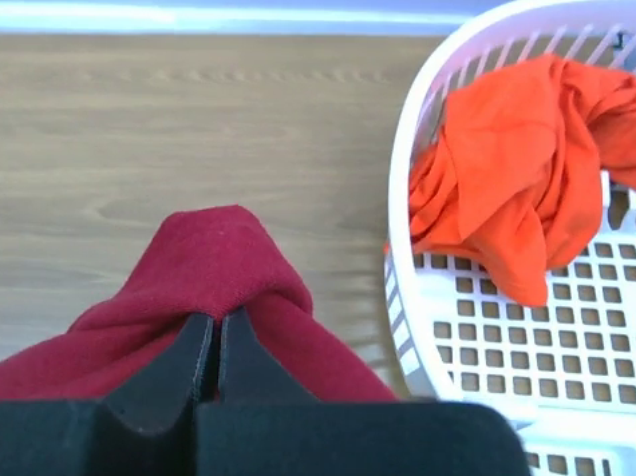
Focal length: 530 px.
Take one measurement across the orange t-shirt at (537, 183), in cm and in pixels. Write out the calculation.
Actual size ~ 19.8 cm
Edge pixels: (491, 277), (596, 67)
Size in the image = sqrt((596 - 491)**2 + (277 - 67)**2) = 235 px
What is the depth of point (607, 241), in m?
0.488
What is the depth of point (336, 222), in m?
0.515
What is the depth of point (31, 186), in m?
0.541
